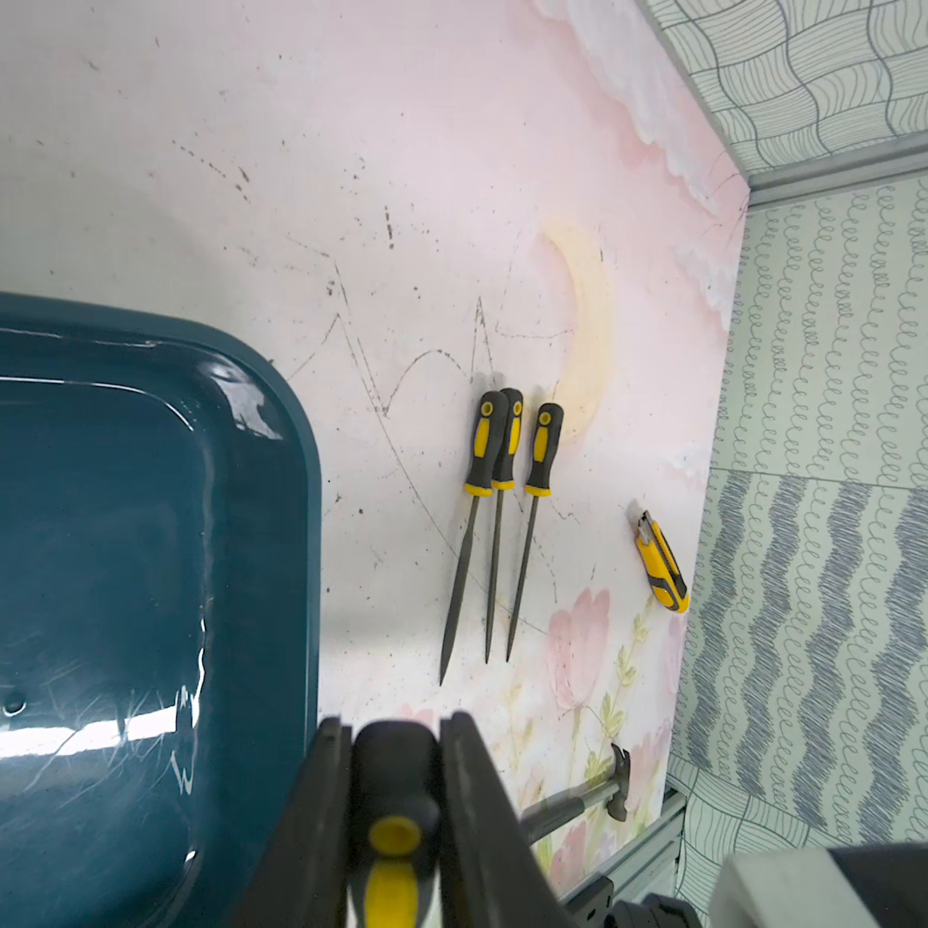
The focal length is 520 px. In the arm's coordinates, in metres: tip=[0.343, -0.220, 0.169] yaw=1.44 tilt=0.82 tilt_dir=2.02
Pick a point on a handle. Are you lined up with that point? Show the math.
Handle: pixel (551, 414)
Going straight down, the gripper lands at: (394, 746)
Error right in the image ≈ 0.263 m
Error up in the image ≈ 0.060 m
Image right, in the arm's axes = (cos(yaw), sin(yaw)) = (cos(1.44), sin(1.44)) = (0.130, 0.991)
Image up, in the arm's axes = (-sin(yaw), cos(yaw)) = (-0.991, 0.130)
Move = error right × image right + error up × image up = 0.263 × (0.130, 0.991) + 0.060 × (-0.991, 0.130) = (-0.025, 0.268) m
New position = tip + move = (0.343, -0.220) + (-0.025, 0.268) = (0.318, 0.048) m
Length of the move = √((-0.025)² + 0.268²) = 0.269 m
Lined up (within 0.02 m)? 0.269 ≥ 0.02, so no
